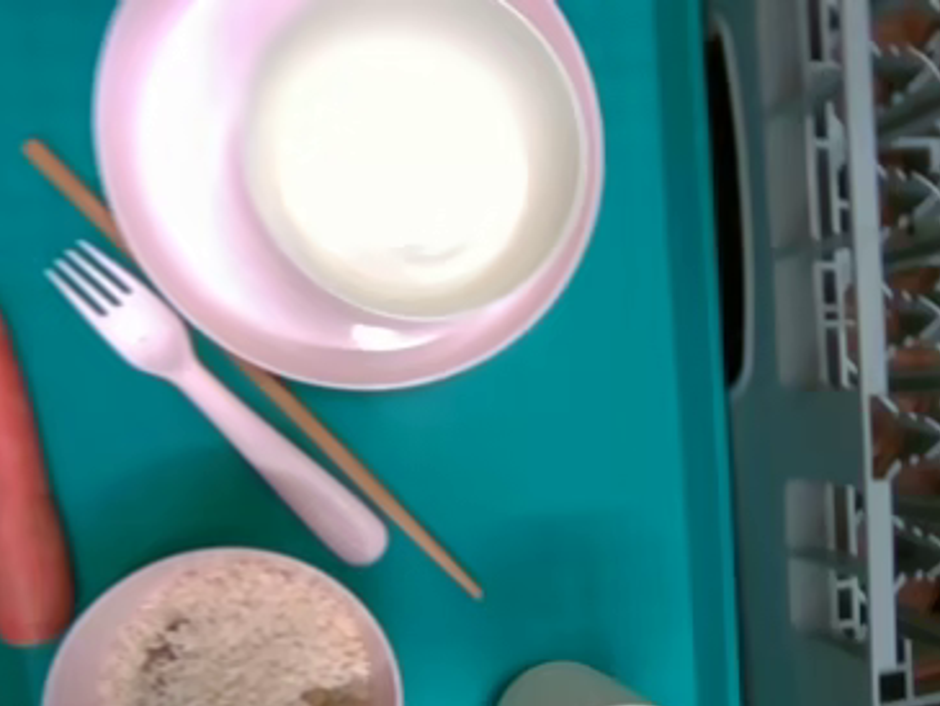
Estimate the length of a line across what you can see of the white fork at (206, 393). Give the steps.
Physical size ≈ 16.3 cm
Edge pixels: (66, 253), (374, 561)
Size in pixels = √((374 - 66)² + (561 - 253)²) = 436 px
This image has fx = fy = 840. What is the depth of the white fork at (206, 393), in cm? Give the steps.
Distance = focal length × physical size / size in pixels = 840 × 16.3 / 436 = 31.4 cm
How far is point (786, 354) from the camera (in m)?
0.32
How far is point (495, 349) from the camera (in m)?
0.32
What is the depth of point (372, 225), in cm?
28.5
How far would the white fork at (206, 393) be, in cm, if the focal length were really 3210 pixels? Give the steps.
Distance = focal length × physical size / size in pixels = 3210 × 16.3 / 436 = 120.0 cm
